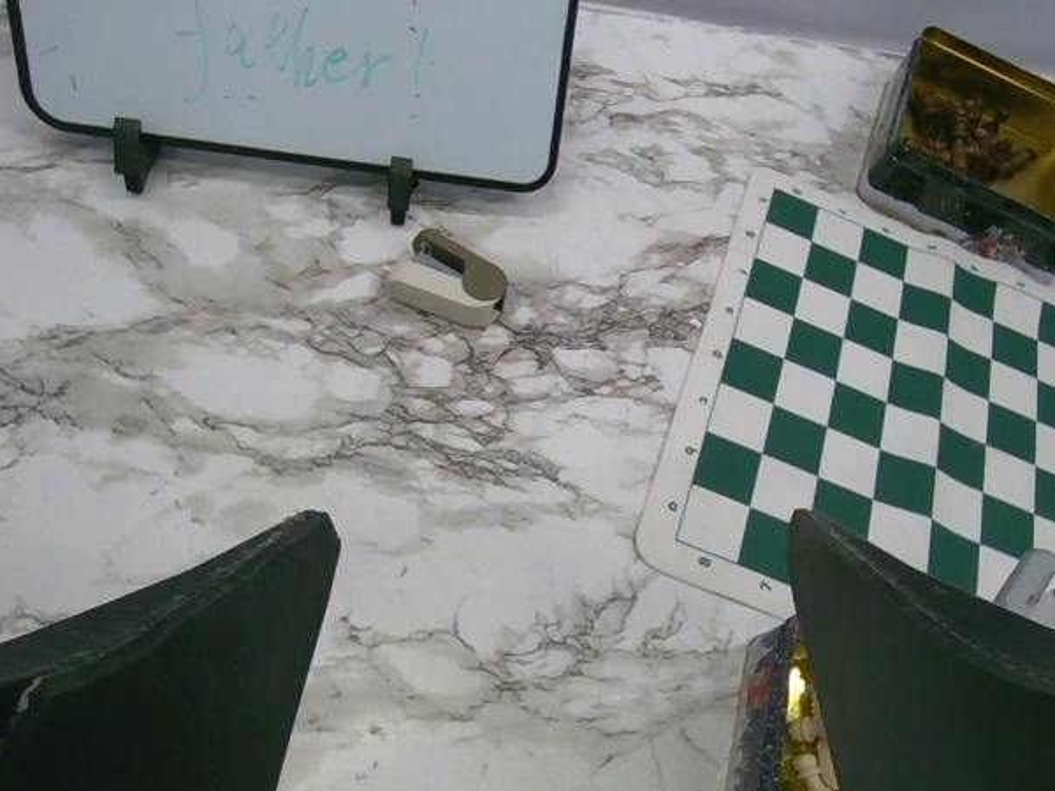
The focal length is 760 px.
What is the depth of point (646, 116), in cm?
57.0
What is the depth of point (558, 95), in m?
0.454
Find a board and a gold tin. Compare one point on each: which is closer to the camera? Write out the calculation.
Board: pixel (343, 83), depth ≈ 43.6 cm
Gold tin: pixel (943, 71), depth ≈ 64.0 cm
Depths: 43.6 < 64.0
Answer: board
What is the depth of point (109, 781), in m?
0.079
